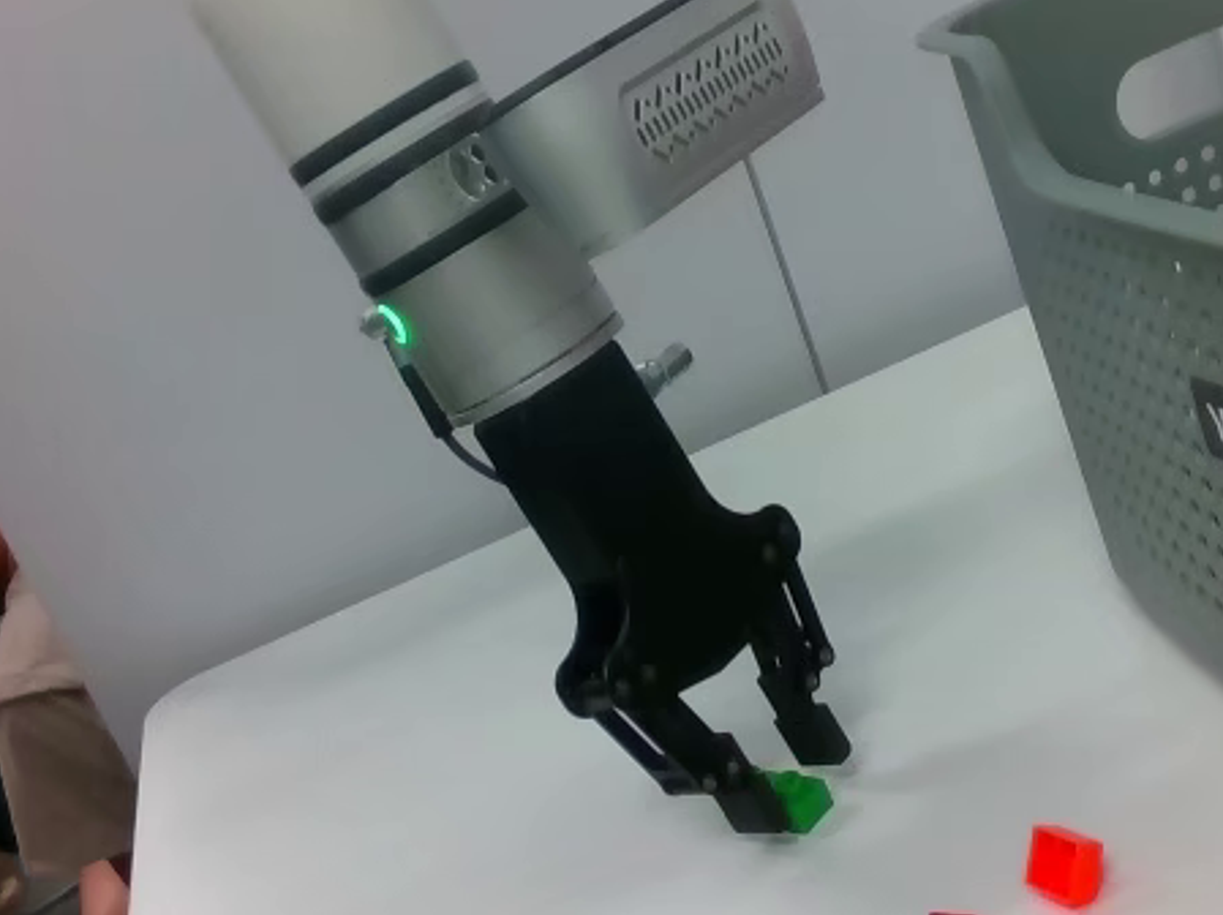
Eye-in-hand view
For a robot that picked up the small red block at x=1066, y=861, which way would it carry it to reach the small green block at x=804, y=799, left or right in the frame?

Left.

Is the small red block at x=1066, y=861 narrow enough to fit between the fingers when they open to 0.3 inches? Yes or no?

No.

